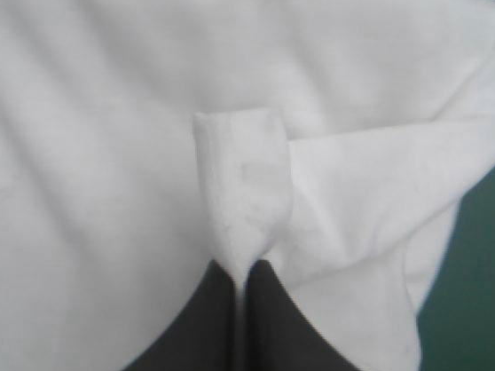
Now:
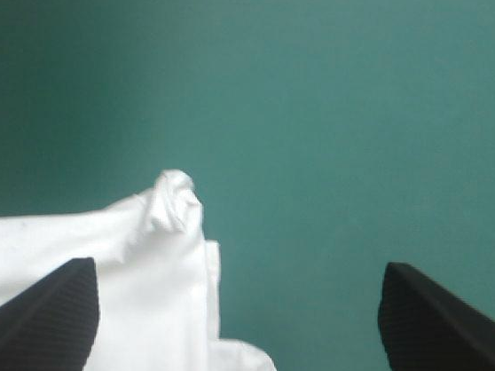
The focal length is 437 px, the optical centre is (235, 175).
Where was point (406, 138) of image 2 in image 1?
out of view
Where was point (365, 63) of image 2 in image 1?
out of view
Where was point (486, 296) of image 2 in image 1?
out of view
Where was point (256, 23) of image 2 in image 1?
out of view
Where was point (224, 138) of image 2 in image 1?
out of view
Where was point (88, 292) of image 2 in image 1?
on the gripper
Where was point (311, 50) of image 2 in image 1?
out of view
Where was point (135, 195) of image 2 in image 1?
out of view
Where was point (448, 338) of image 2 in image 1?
on the gripper
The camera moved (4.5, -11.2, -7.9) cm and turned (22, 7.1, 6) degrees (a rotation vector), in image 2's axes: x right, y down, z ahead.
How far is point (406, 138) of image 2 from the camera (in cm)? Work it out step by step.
Same point in image 1: out of view, so can't triangulate
Depth: about 32.5 cm
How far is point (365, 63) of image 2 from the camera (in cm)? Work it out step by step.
Same point in image 1: out of view, so can't triangulate
Depth: about 34.6 cm
